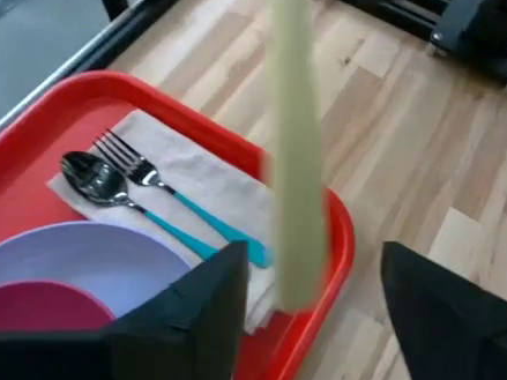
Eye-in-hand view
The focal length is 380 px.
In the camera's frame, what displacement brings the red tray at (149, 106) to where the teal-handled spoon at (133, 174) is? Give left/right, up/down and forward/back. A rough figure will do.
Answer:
Left 4 mm / down 75 mm / back 33 mm
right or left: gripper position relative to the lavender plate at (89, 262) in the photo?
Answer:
Right
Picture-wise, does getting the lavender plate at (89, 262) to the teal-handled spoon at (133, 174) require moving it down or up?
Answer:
Up
